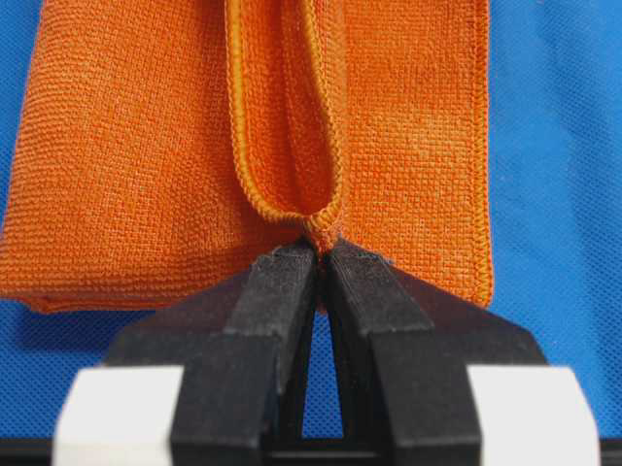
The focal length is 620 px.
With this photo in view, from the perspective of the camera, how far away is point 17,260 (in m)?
0.170

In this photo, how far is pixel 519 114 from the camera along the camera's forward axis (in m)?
0.209

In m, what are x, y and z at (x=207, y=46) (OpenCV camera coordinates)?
(-0.027, -0.054, 0.182)

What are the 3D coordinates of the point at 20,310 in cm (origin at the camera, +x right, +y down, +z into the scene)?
(-8.8, 2.6, 19.4)

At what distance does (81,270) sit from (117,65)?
0.061 m

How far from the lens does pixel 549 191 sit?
20.1 cm

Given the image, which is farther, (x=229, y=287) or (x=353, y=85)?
(x=353, y=85)

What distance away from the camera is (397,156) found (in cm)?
17.9

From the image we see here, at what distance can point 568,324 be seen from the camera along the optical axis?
0.187 meters

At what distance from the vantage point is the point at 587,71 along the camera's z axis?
0.213m

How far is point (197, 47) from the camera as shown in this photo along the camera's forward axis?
18.2 cm

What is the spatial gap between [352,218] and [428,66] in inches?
2.12

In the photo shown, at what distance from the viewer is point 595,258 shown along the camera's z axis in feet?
0.635

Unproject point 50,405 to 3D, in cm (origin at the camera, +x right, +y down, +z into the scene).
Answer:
(-7.5, 5.3, 18.5)

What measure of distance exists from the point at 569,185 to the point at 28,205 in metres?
0.166

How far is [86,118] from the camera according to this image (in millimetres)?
177

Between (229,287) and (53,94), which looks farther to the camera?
(53,94)

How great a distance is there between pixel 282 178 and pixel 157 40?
0.192 ft

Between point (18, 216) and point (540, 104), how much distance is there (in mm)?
169

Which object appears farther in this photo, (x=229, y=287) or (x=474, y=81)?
(x=474, y=81)

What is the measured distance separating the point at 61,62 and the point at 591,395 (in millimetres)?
184
